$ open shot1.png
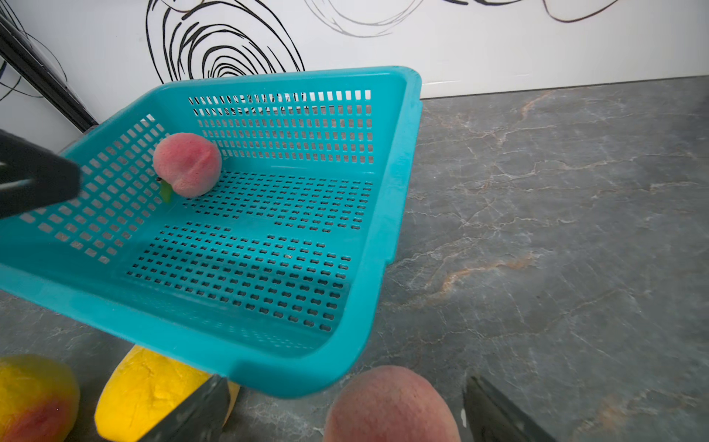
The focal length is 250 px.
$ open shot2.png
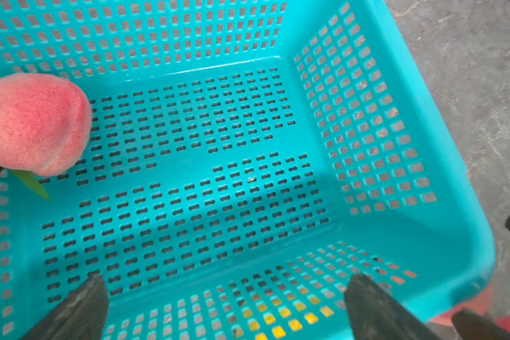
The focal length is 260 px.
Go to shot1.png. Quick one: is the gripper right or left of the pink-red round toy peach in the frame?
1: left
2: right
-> 2
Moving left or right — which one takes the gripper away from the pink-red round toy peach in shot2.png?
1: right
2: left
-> 1
